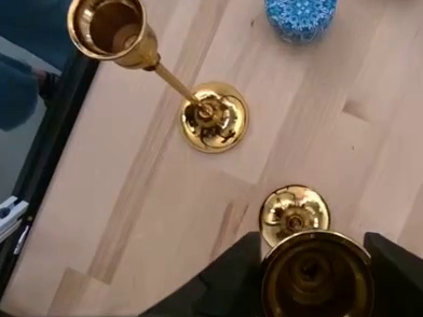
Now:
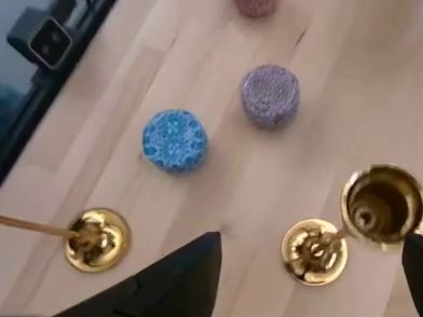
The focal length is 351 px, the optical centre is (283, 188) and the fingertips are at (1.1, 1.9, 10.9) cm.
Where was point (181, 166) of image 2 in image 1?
[312, 30]
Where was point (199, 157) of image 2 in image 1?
[329, 21]
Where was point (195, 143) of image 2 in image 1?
[328, 1]
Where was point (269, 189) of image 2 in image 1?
[400, 63]
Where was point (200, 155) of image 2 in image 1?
[330, 18]
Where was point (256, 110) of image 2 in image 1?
out of view
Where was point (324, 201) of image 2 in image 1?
out of view
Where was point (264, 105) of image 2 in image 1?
out of view
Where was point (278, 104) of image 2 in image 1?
out of view
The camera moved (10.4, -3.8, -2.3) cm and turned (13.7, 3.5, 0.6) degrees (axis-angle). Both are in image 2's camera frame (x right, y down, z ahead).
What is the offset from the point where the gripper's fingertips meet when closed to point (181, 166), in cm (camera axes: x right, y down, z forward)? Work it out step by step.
Same point in image 1: (312, 30)
Lens distortion: small
With the camera's turn undone = (312, 30) rotated by (-13.7, -3.5, -0.6) degrees = (288, 123)
Disparity in x = 288 - 181 = 107 px
Pixels from centre = 288 - 283 = 5 px
Depth = (focal length · move right - pixels from centre · move ahead) / disparity = (351 · 10.4 - 5 · (-2.3)) / 107 = (3650.4 - (-11.5)) / 107 = 3661.9 / 107 = 34.2 cm
Right of the camera = (x - centre x) · depth / focal length = (181 - 283) · 34.2 / 351 = -9.9 cm
Down from the camera = (y - centre y) · depth / focal length = (166 - 188) · 34.2 / 351 = -2.1 cm
From the fingertips = (right, down, depth) - fingertips = (-9.9, -2.1, 34.2) - (1.1, 1.9, 10.9) = (-11.0, -4.0, 23.3) cm
Between the fingers? no
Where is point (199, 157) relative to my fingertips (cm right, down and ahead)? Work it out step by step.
Same point in image 1: (329, 21)
Lens distortion: small
With the camera's turn undone = (329, 21) rotated by (-13.7, -3.5, -0.6) degrees = (303, 115)
Disparity in x = 303 - 199 = 104 px
Pixels from centre = 303 - 283 = 20 px
Depth = (focal length · move right - pixels from centre · move ahead) / disparity = (351 · 10.4 - 20 · (-2.3)) / 104 = (3650.4 - (-46)) / 104 = 3696.4 / 104 = 35.5 cm
Right of the camera = (x - centre x) · depth / focal length = (199 - 283) · 35.5 / 351 = -8.5 cm
Down from the camera = (y - centre y) · depth / focal length = (157 - 188) · 35.5 / 351 = -3.1 cm
From the fingertips = (right, down, depth) - fingertips = (-8.5, -3.1, 35.5) - (1.1, 1.9, 10.9) = (-9.6, -5.0, 24.6) cm
Between the fingers? no
